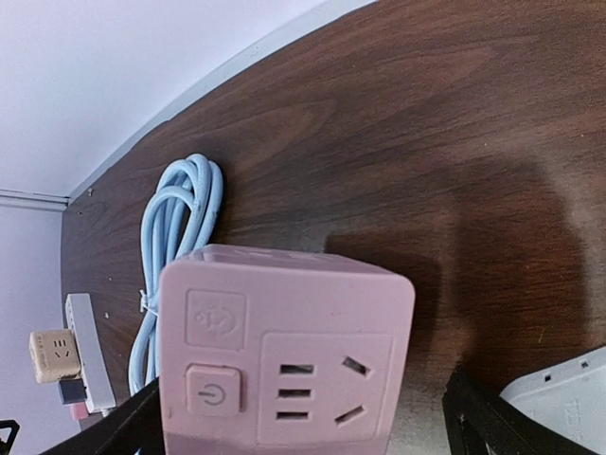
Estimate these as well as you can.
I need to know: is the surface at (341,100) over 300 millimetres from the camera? No
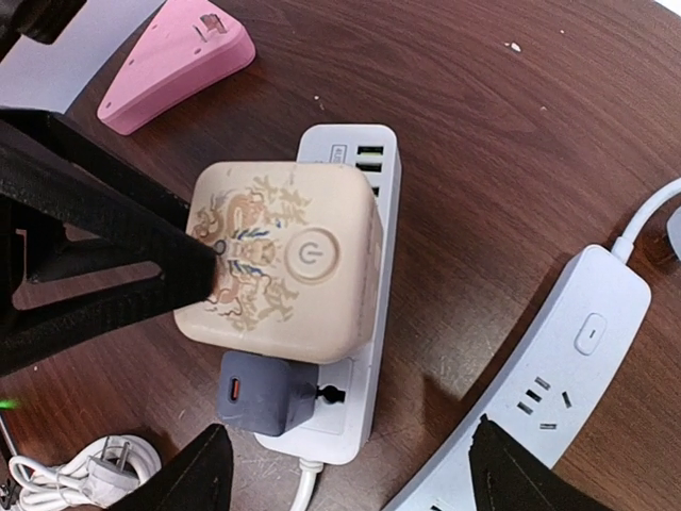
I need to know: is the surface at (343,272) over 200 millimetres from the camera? No
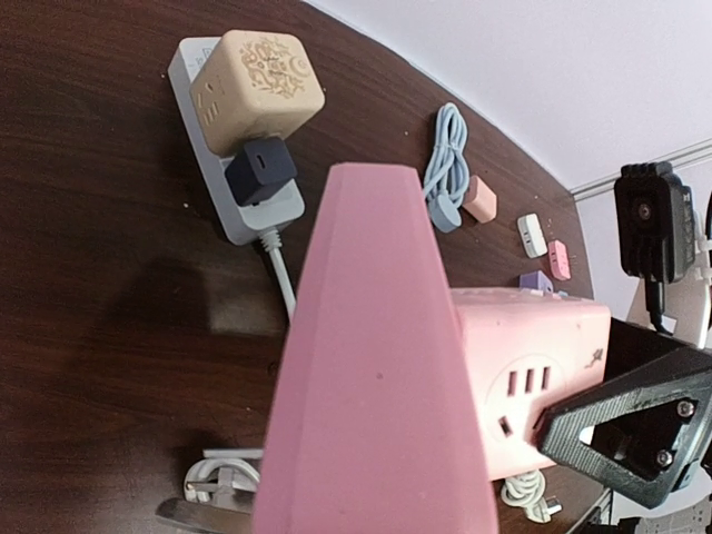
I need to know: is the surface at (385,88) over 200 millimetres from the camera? Yes
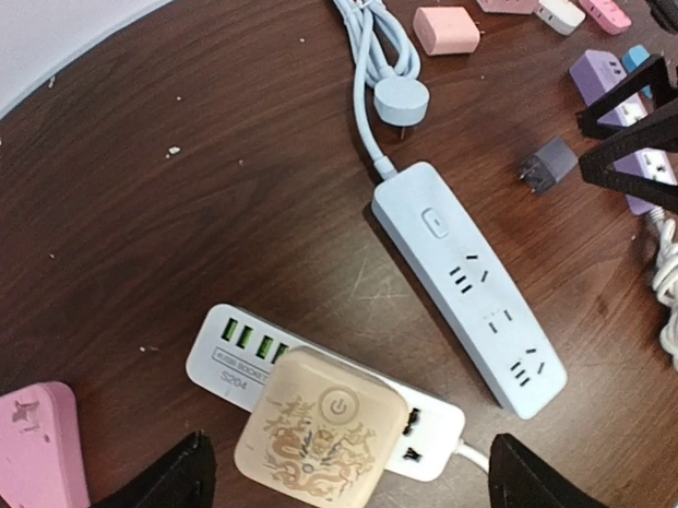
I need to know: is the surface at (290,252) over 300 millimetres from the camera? No
